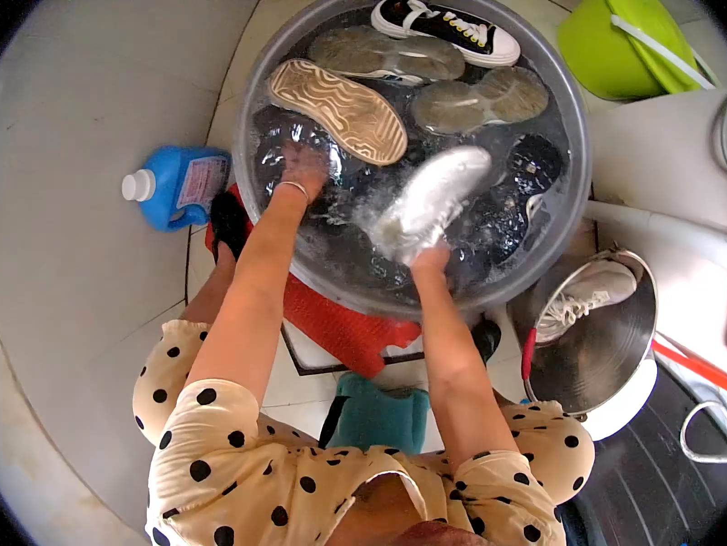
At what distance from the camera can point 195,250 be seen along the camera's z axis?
2.330 feet

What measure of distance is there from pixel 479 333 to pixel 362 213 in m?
0.43

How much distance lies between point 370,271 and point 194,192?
16.59 inches

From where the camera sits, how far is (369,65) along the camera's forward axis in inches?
15.40

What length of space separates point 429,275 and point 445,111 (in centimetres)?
28.8

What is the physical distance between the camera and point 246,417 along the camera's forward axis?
0.22 meters

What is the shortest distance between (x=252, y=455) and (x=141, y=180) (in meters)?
0.47

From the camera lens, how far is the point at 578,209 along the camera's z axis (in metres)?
0.42

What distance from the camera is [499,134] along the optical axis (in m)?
0.43

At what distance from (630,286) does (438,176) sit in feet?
1.50

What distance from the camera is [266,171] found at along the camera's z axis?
1.546ft

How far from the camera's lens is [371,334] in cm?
70.2

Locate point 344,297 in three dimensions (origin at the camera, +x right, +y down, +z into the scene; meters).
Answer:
(-0.036, 0.046, 0.519)

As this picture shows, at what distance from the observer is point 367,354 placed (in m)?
0.72

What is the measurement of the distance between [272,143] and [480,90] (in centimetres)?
39.8

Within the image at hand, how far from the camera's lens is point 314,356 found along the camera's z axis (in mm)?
777

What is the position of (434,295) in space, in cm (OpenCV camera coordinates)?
(11.3, 3.5, 43.3)

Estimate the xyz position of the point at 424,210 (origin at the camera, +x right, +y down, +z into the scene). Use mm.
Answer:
(106, -108, 466)
